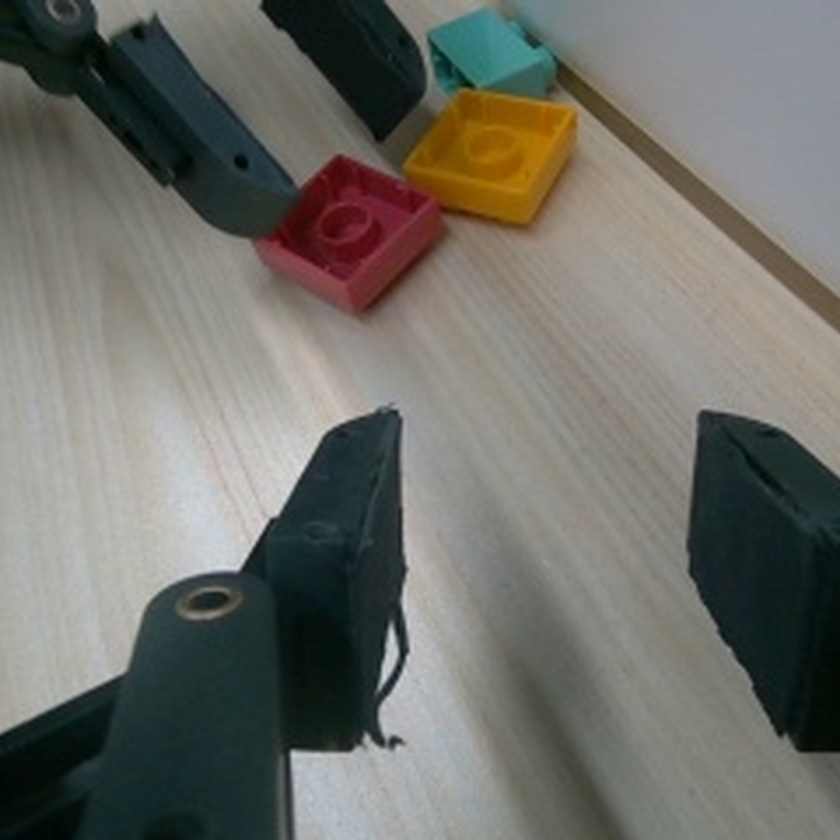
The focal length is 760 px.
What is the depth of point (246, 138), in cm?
14.2
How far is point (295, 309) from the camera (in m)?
0.178
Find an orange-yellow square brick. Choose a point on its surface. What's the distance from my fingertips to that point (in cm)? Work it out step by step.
Where the fingertips would meet: pixel (541, 463), depth ≈ 11.2 cm
Orange-yellow square brick: pixel (491, 155), depth ≈ 18.8 cm
Ahead = object depth − fingertip depth = 18.8 − 11.2 = 7.6 cm
Right of the fingertips ≈ -0.6 cm
Down from the fingertips ≈ -7.2 cm
Straight-line distance = √(ahead² + right² + down²) = √(7.6² + (-0.6)² + (-7.2)²) = 10.5 cm
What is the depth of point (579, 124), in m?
0.200
